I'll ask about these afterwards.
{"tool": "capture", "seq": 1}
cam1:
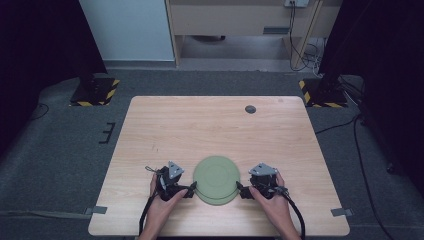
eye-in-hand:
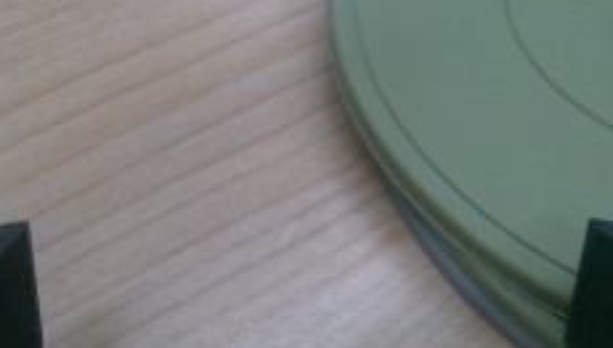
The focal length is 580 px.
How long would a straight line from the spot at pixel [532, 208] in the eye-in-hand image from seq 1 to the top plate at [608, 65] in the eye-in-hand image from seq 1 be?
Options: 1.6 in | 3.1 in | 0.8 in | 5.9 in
1.6 in

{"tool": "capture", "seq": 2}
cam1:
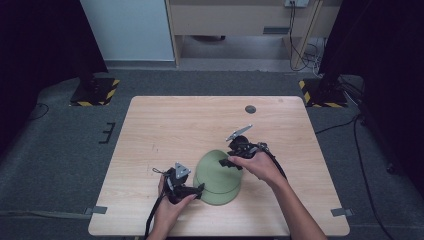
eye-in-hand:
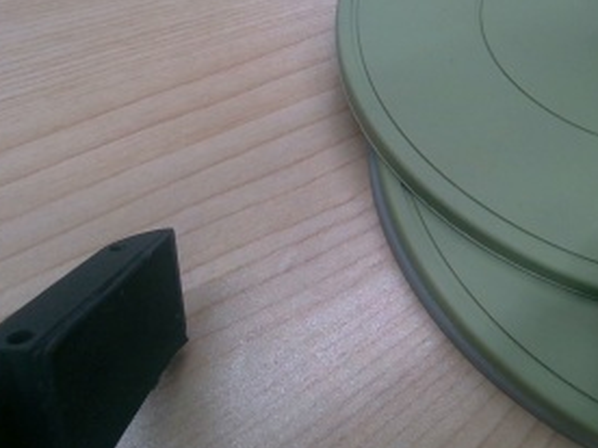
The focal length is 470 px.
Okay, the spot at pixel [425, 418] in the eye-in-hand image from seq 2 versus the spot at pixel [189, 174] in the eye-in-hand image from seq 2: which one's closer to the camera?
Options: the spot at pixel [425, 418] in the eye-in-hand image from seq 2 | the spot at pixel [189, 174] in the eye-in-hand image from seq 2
the spot at pixel [425, 418] in the eye-in-hand image from seq 2

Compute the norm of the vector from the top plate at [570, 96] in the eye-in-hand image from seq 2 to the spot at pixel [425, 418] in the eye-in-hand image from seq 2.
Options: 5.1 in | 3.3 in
3.3 in

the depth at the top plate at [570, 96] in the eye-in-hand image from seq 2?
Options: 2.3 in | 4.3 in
4.3 in

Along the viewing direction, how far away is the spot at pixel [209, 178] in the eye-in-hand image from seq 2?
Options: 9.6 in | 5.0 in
5.0 in

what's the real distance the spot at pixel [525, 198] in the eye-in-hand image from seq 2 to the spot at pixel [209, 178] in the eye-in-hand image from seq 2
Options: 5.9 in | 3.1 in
3.1 in

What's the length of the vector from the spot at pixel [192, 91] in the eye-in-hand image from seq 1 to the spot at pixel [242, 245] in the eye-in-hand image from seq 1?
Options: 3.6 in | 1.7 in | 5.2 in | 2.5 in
1.7 in

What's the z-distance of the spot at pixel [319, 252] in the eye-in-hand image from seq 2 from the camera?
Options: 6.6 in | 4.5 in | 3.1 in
4.5 in

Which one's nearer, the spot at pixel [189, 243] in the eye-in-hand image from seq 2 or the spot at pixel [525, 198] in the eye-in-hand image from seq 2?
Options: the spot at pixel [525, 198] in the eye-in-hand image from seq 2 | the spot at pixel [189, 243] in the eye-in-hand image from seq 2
the spot at pixel [525, 198] in the eye-in-hand image from seq 2

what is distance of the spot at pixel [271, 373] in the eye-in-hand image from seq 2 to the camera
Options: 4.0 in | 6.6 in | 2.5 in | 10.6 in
4.0 in

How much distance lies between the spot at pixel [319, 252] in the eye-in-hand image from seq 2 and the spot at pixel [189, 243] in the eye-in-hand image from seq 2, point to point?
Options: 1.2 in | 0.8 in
1.2 in

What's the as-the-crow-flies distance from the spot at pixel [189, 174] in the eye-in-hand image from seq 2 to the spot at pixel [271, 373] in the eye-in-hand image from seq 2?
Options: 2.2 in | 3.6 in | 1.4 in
2.2 in

